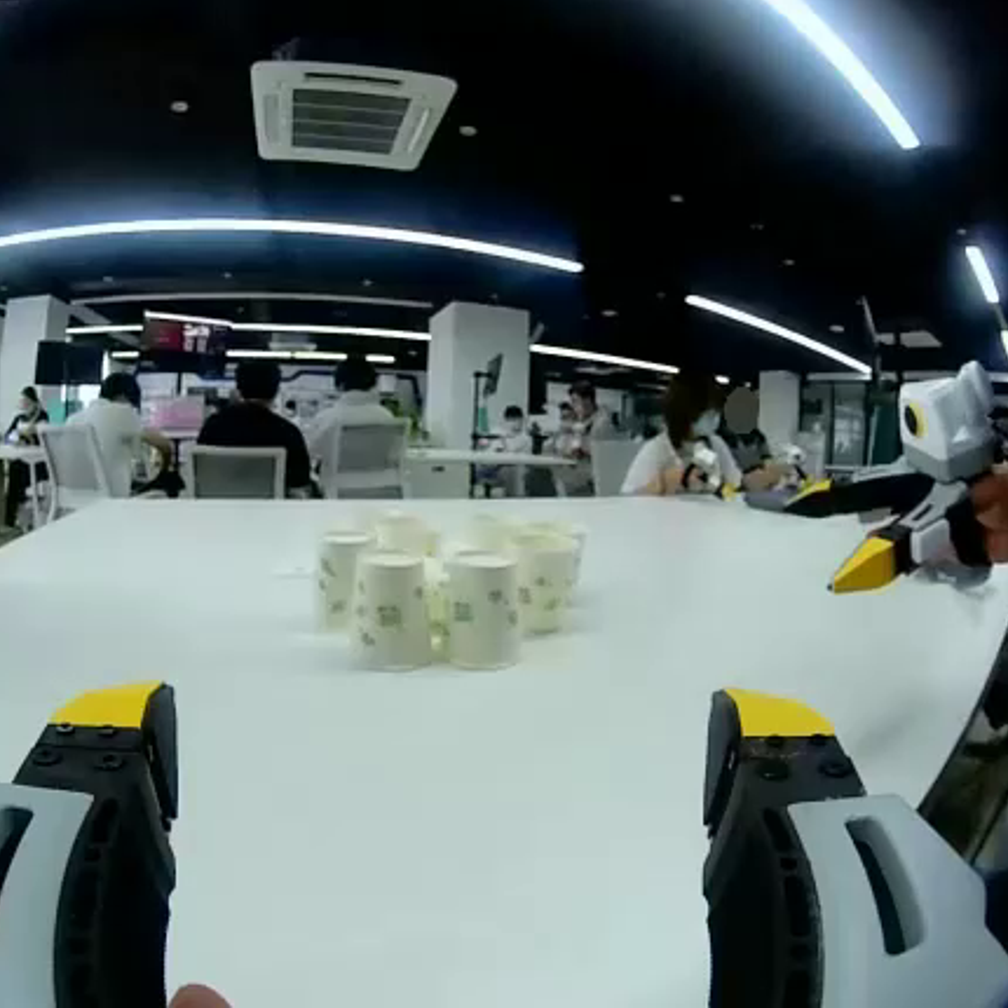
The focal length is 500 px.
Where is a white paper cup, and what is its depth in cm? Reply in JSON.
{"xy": [394, 638], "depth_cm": 35.9}
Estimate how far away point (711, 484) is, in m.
1.436
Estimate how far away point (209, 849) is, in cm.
15.3
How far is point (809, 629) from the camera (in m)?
0.398
